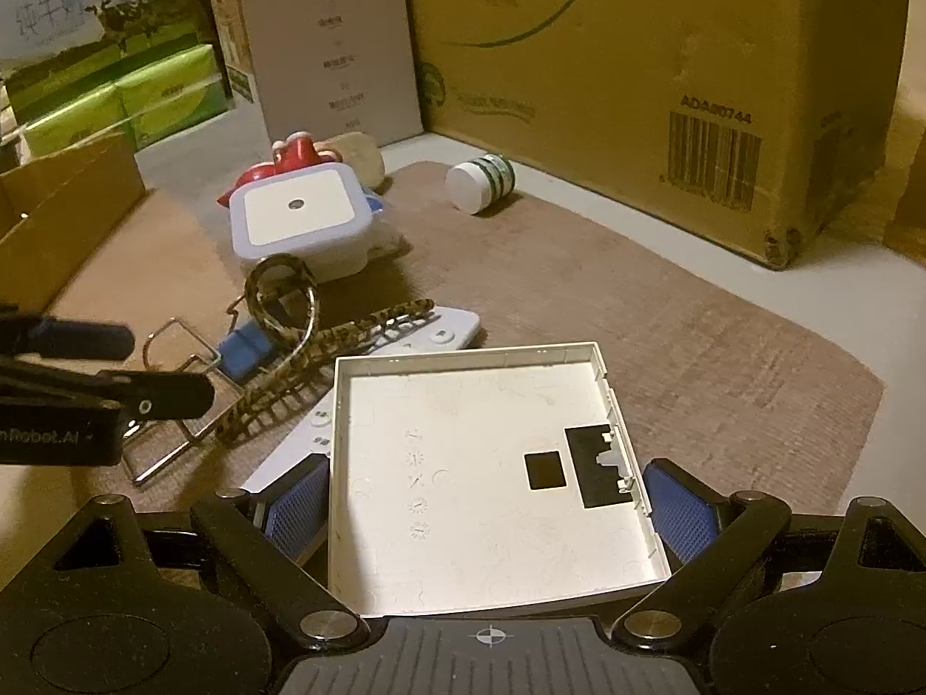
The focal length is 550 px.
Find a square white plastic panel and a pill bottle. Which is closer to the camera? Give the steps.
Square white plastic panel: pixel (478, 458), depth ≈ 14.4 cm
Pill bottle: pixel (481, 183), depth ≈ 31.3 cm
Depths: 14.4 < 31.3
Closer to the camera: square white plastic panel
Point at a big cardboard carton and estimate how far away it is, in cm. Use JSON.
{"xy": [639, 7], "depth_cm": 24.0}
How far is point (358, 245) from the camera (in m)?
0.234
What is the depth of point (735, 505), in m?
0.093
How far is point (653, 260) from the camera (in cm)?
27.6
